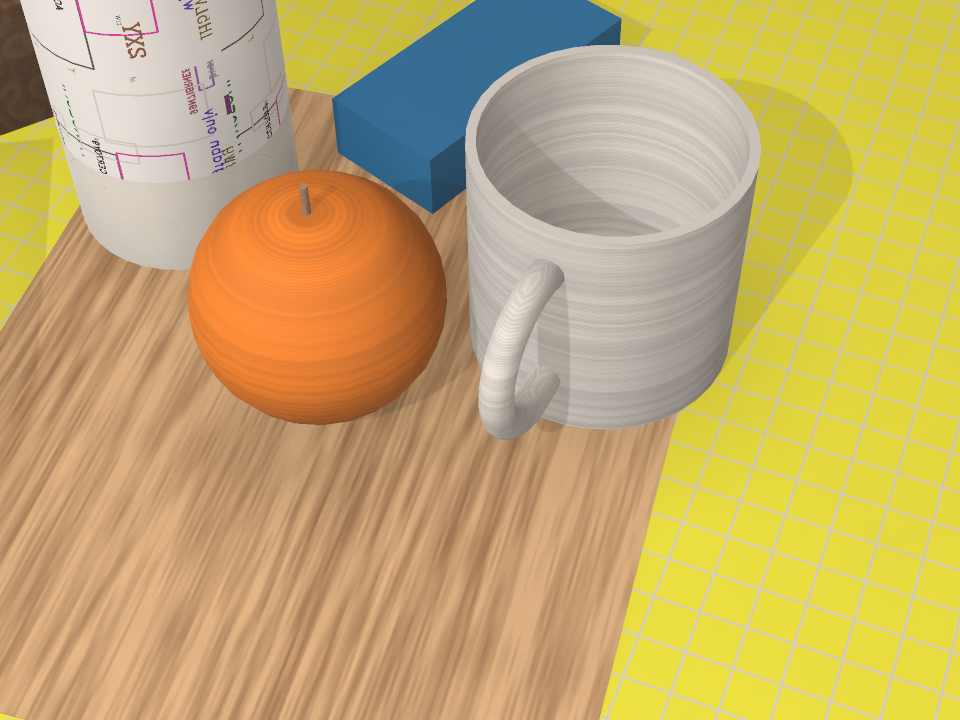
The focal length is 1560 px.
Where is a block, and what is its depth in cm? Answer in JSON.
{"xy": [444, 85], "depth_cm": 54.3}
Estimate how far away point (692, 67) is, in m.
0.46
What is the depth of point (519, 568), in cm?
44.6
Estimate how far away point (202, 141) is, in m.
0.48
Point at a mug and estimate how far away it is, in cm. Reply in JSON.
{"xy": [604, 294], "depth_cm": 43.1}
